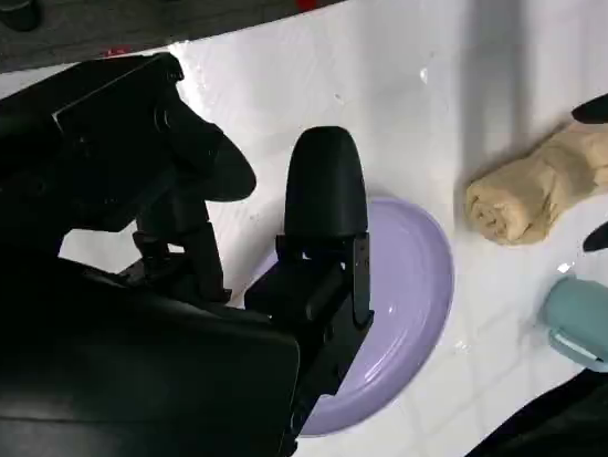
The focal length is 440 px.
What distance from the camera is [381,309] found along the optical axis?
359 millimetres

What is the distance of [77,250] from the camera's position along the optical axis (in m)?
0.24

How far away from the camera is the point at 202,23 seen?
864 mm

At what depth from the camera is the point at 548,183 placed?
0.34 metres

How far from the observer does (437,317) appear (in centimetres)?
37.5

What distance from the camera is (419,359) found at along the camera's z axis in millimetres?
377

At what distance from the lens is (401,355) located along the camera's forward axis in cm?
38.0

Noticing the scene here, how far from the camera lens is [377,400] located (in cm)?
36.6
